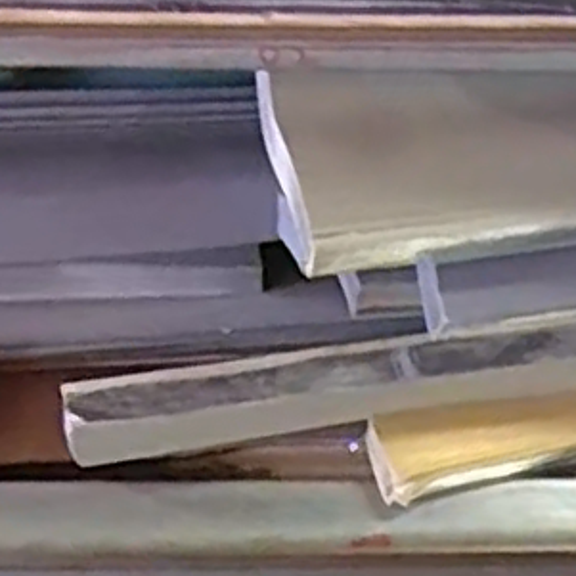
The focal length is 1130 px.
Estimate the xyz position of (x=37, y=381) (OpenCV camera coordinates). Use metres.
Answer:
(-0.109, 0.041, 0.504)

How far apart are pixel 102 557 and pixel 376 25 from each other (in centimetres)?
24.3

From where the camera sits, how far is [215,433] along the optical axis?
48.9 centimetres

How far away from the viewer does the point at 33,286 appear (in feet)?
1.641

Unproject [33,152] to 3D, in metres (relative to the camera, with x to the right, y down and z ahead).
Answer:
(-0.103, -0.055, 0.463)

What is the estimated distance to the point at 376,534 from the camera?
479mm

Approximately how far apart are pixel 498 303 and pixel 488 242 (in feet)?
0.091

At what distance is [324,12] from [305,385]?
15.4 centimetres

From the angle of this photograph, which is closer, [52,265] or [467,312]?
[467,312]

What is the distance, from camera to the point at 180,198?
484 millimetres

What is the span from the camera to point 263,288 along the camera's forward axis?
50.5cm

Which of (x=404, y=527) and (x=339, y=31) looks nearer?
(x=339, y=31)

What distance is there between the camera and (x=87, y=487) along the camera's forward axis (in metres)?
0.492

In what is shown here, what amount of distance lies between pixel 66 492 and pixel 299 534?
10.1cm

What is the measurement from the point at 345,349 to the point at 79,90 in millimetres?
150

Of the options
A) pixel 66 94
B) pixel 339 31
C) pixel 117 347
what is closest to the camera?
pixel 339 31

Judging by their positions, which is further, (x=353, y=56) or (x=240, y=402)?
(x=240, y=402)

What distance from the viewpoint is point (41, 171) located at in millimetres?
469

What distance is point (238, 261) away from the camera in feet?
1.647

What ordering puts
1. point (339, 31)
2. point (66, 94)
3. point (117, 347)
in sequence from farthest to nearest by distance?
point (117, 347) → point (66, 94) → point (339, 31)

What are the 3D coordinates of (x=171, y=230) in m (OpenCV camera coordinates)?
(-0.050, -0.025, 0.494)

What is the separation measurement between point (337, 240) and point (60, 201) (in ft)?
0.455

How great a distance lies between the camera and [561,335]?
475 mm
